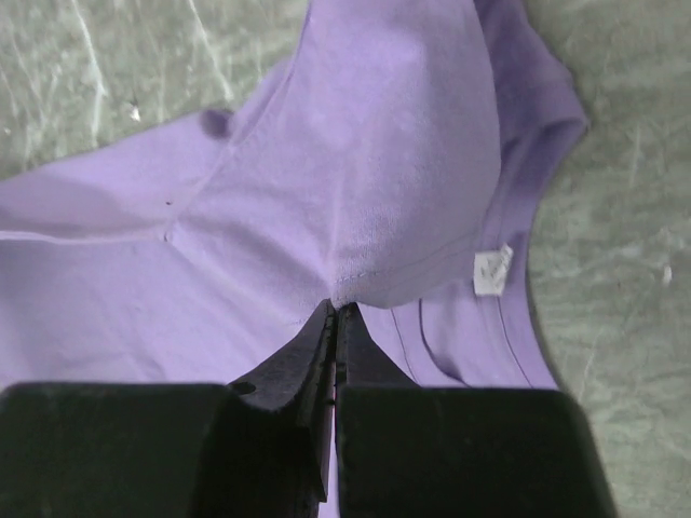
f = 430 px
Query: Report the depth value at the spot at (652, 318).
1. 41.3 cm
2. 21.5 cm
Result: 2
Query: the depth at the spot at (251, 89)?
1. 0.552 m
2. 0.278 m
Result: 2
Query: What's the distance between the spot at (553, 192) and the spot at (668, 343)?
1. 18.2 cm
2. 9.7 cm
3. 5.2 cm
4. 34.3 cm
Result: 2
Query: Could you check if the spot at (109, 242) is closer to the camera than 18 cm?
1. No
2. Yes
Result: 1
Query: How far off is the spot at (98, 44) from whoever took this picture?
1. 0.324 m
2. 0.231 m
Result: 1
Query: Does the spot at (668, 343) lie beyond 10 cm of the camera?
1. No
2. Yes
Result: 2
